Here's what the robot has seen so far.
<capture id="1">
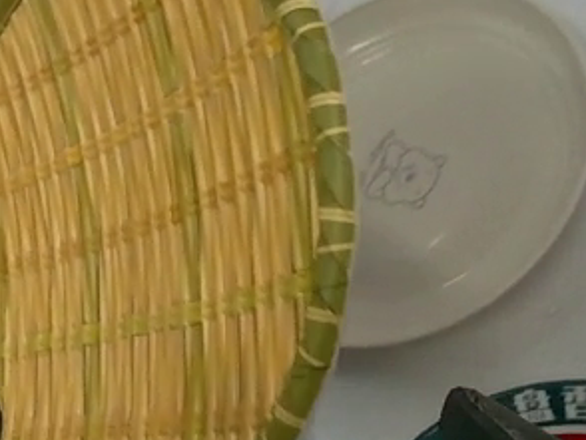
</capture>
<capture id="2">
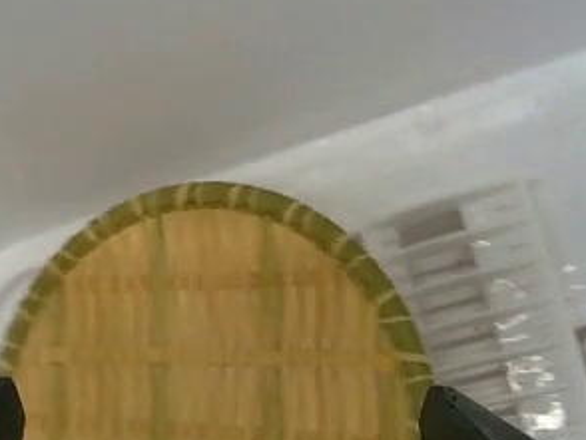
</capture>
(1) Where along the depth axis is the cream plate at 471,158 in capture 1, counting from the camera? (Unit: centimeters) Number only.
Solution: 39.0
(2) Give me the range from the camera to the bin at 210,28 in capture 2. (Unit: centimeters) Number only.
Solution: 24.8
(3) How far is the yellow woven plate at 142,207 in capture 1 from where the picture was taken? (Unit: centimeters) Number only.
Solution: 19.9
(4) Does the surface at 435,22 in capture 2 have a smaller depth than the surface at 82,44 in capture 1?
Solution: No.
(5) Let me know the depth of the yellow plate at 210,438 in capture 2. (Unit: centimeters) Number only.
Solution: 27.8
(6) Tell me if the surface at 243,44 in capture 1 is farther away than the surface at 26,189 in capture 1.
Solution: No.
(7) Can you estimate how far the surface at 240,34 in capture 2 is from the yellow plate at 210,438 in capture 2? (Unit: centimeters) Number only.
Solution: 14.0
